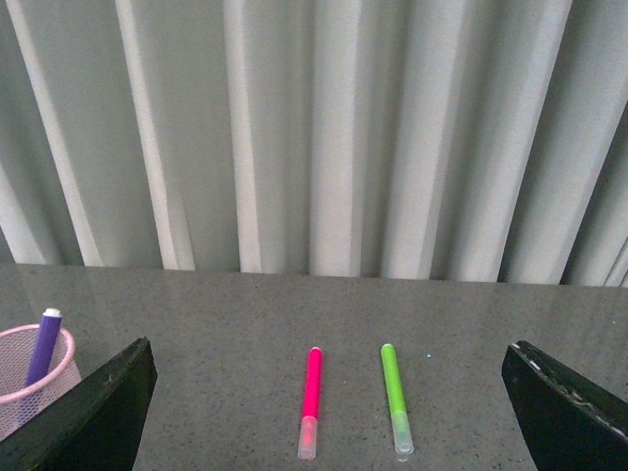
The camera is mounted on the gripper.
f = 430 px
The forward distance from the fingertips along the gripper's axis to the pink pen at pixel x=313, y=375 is 0.247 meters.
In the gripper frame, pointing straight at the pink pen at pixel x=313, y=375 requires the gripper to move down.
